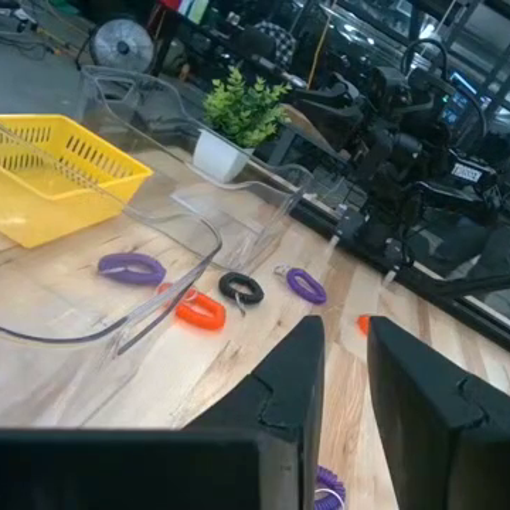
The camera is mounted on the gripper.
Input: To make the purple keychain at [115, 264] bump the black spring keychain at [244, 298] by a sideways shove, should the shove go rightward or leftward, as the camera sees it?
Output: rightward
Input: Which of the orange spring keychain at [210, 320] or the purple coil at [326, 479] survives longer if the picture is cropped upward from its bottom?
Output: the orange spring keychain
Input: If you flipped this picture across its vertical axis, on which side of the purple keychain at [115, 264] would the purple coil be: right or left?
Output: left
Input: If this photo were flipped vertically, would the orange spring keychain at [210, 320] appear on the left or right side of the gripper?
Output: left
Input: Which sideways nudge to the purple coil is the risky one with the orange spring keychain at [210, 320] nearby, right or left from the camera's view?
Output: left
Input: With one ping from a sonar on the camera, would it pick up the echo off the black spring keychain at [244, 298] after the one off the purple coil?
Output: yes
